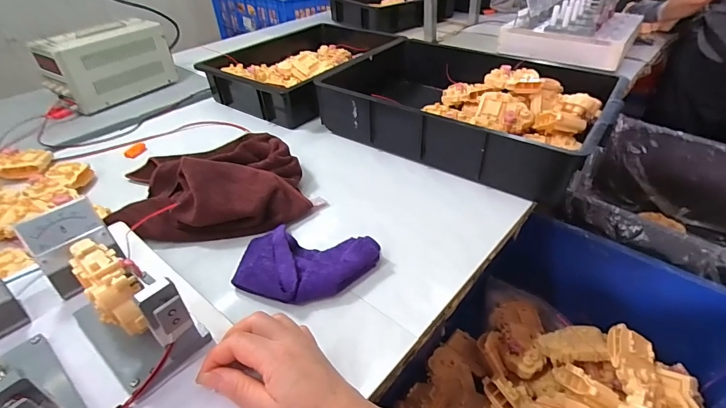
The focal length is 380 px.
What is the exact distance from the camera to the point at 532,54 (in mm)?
1065

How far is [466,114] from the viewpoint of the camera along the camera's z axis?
0.759 meters

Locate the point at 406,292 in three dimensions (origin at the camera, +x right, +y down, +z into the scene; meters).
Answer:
(0.053, 0.106, 0.462)

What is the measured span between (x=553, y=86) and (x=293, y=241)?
0.586 meters

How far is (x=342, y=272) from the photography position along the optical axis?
0.450 meters

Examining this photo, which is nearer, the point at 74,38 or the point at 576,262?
the point at 576,262

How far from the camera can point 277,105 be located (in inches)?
30.79

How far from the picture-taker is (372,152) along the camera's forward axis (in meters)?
0.710

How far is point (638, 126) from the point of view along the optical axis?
3.022 ft

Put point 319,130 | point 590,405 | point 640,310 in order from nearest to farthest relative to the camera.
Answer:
1. point 590,405
2. point 640,310
3. point 319,130

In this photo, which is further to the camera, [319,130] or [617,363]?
[319,130]

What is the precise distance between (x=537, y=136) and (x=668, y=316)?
354mm

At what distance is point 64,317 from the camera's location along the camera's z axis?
350 mm

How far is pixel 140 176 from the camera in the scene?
664mm

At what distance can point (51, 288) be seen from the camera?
0.376 m

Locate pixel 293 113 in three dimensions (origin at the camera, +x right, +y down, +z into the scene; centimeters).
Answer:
(-13.9, -18.2, 76.9)

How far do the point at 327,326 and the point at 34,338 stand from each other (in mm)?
261

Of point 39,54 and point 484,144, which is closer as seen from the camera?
point 484,144

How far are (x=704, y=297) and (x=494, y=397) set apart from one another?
345mm

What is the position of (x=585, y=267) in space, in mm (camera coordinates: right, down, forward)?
(381, 109, 657)

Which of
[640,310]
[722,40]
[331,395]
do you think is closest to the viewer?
[331,395]

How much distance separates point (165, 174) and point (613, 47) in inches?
42.17

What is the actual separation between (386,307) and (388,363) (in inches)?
2.63
